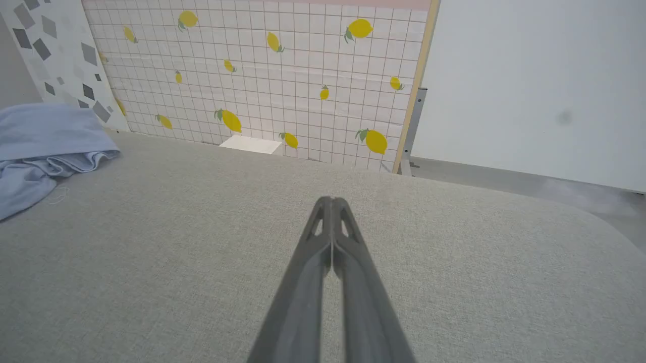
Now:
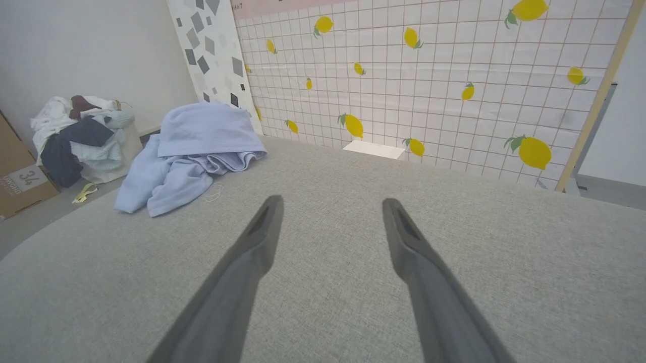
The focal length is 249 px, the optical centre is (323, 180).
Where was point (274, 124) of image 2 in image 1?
[142, 119]
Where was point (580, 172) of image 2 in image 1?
[411, 155]
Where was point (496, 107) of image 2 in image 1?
[346, 105]
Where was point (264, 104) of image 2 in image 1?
[127, 97]
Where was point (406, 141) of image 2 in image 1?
[281, 135]
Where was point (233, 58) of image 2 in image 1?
[83, 44]
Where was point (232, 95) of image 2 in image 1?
[85, 85]
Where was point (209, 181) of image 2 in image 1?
[52, 184]
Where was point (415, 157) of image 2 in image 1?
[290, 149]
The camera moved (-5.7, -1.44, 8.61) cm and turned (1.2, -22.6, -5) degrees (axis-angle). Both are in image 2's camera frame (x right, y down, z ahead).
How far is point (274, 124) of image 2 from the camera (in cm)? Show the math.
Same point in image 1: (142, 119)
Lens distortion: small
Without the rotation = (142, 119) rotated by (-1.2, 22.6, 5) degrees = (268, 125)
Parallax in x = 268 - 274 = -6 px, too small to triangulate
Estimated depth: about 127.2 cm
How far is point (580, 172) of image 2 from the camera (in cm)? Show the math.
Same point in image 1: (411, 155)
Lens distortion: too large to triangulate
Estimated depth: about 78.6 cm
